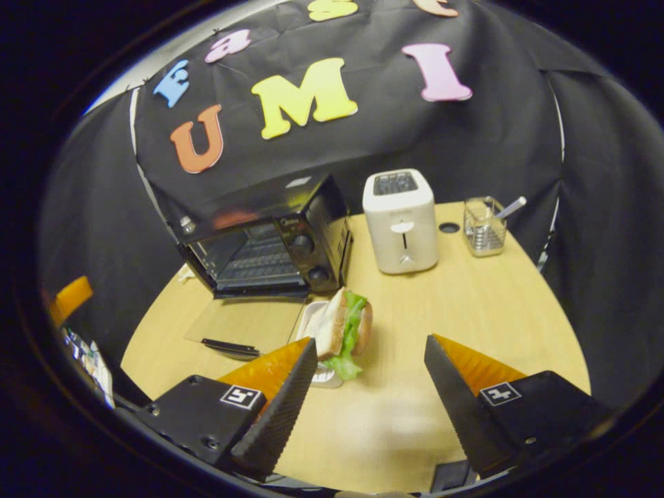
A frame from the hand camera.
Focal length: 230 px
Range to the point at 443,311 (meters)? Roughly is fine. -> 0.29
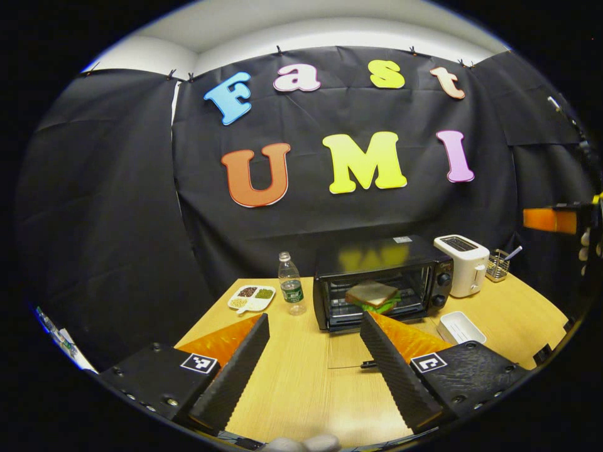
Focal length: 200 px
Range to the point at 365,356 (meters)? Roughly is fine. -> 0.33
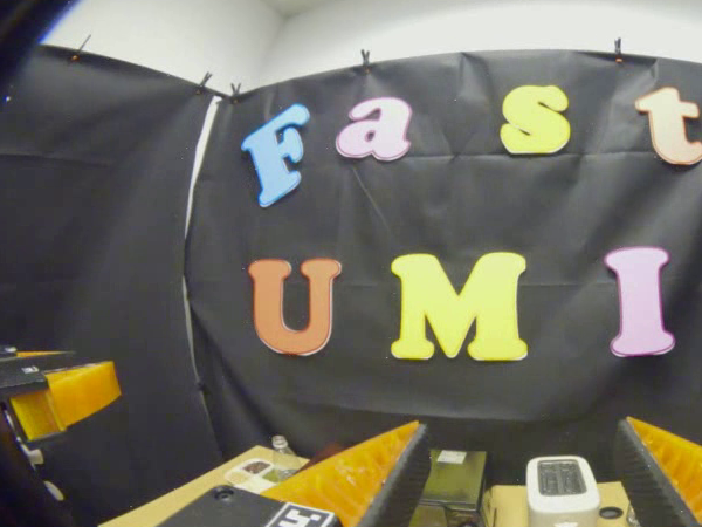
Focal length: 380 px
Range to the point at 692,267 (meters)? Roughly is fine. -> 0.62
